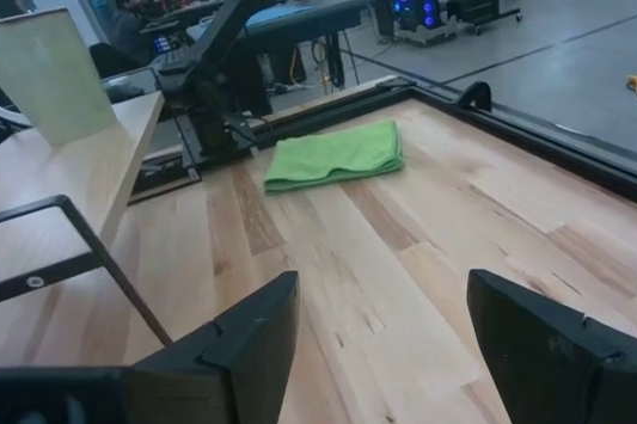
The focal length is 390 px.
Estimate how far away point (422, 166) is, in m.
0.51
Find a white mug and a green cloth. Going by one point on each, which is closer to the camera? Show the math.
White mug: pixel (28, 48), depth ≈ 37.3 cm
Green cloth: pixel (357, 153), depth ≈ 55.3 cm
Comparison: 37.3 < 55.3
Closer: white mug
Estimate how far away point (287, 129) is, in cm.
69.0
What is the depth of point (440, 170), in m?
0.49
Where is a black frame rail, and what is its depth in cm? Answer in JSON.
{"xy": [49, 275], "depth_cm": 21.1}
